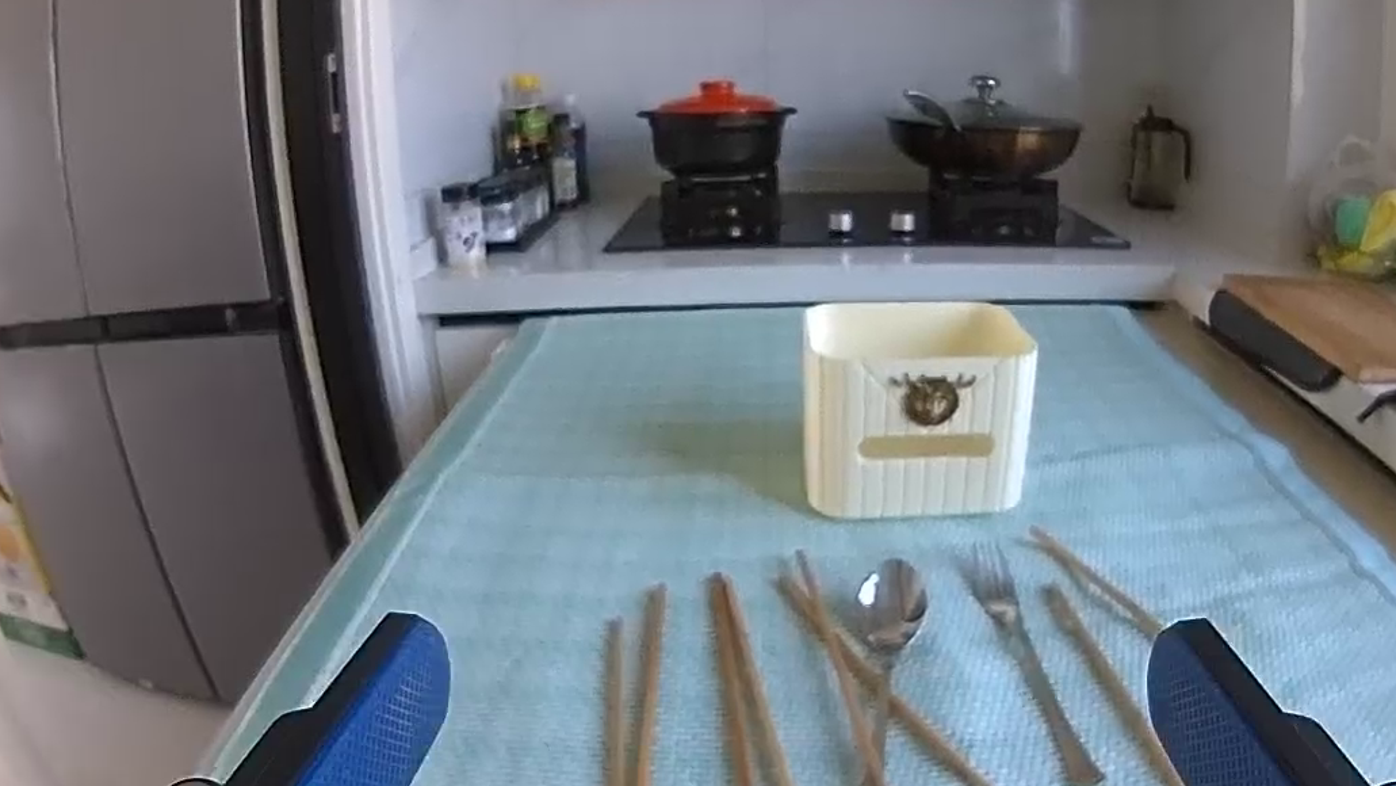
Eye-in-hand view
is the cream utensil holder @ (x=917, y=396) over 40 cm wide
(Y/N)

N

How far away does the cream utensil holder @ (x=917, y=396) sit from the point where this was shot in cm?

about 56.1 cm

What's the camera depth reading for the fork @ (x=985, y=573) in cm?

about 53.3 cm

